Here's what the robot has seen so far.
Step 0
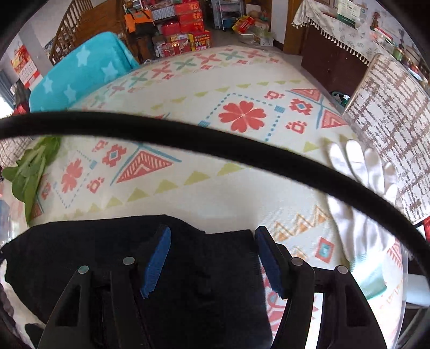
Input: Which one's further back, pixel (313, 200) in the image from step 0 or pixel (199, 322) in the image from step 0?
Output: pixel (313, 200) in the image from step 0
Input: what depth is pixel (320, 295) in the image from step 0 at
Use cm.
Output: 9.6 cm
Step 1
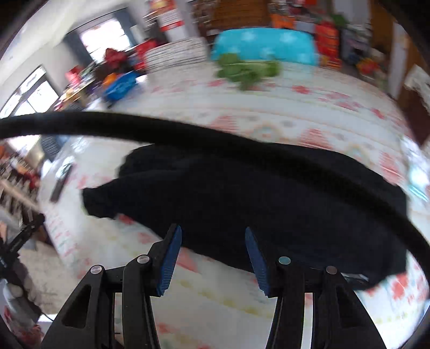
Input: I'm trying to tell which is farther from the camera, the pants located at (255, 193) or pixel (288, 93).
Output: pixel (288, 93)
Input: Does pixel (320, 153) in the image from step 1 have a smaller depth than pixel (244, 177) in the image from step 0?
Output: no
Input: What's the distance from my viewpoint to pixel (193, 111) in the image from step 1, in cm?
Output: 38.3 cm
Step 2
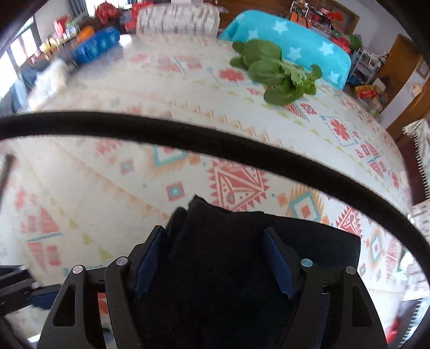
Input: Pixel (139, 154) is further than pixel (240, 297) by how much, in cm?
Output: 8.6 cm
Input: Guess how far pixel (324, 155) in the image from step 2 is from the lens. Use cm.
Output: 21.1 cm
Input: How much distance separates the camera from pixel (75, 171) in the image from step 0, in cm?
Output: 17.4 cm
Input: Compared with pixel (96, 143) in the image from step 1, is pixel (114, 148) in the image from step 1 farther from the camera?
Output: no
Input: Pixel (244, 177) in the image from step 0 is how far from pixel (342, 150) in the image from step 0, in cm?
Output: 12.7 cm
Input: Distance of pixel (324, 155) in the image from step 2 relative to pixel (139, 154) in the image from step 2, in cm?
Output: 26.7 cm
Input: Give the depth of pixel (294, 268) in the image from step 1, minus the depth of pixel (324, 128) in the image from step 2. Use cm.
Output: -17.3 cm
